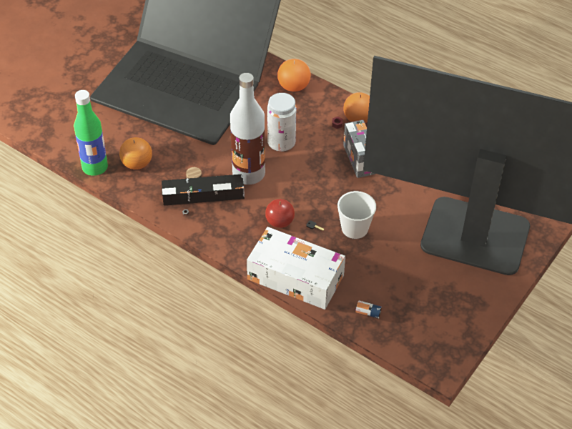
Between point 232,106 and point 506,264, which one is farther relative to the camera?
point 232,106

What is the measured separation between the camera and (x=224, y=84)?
2804 millimetres

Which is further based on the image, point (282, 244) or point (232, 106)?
point (232, 106)

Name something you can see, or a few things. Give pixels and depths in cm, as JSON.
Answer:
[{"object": "laptop", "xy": [191, 63], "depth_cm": 285.3}, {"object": "jar", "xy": [282, 121], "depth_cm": 259.5}]

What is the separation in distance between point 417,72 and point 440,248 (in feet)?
1.483

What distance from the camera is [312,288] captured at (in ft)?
7.713

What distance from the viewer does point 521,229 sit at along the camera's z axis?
251.8 cm

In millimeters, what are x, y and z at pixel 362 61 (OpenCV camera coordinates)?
(256, -508, 3764)

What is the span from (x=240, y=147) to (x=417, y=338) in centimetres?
58.0

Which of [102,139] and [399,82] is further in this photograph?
[102,139]

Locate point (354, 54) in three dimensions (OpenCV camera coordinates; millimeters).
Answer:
(229, -535, 3786)

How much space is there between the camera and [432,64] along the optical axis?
375.8 centimetres

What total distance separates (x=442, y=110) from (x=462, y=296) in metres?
0.416

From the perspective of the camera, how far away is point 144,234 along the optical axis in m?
3.286

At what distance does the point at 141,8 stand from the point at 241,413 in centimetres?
110.0

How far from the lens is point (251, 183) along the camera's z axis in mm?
2608

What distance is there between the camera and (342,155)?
2.671 m

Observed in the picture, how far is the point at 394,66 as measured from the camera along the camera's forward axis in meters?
2.219
